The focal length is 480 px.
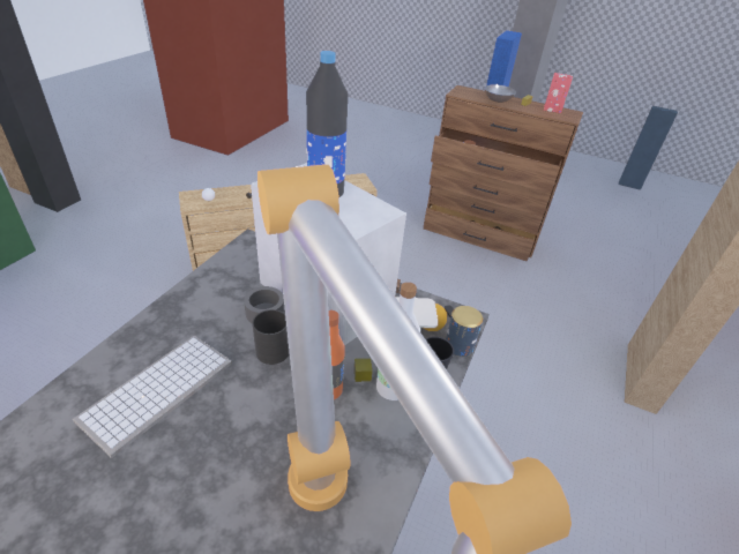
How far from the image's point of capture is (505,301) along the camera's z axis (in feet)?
8.484

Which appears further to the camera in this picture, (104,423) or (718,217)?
(718,217)

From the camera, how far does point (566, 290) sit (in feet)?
8.860

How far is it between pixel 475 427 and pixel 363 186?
196.6 cm

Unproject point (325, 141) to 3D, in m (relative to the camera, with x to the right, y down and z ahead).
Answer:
(-0.095, -0.290, 1.025)

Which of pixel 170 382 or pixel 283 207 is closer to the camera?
pixel 283 207

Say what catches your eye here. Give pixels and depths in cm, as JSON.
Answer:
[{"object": "mug", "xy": [270, 343], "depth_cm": 107.8}, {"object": "keyboard", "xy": [150, 395], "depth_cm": 101.5}, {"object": "cube", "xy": [363, 369], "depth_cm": 108.2}]

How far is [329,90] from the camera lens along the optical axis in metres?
0.967

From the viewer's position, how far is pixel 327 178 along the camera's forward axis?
0.615 m

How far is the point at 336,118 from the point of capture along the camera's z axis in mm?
1000

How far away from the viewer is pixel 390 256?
1142 millimetres

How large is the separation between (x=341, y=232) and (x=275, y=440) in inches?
22.25

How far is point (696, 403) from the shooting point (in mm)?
2140

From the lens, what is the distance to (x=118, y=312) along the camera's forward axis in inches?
91.46

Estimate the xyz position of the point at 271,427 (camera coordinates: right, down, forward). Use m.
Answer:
(-0.203, 0.313, 0.995)

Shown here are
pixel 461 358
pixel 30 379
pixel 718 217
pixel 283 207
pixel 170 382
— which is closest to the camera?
pixel 283 207

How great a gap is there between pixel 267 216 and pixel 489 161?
7.054 feet

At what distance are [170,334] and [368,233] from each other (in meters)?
0.561
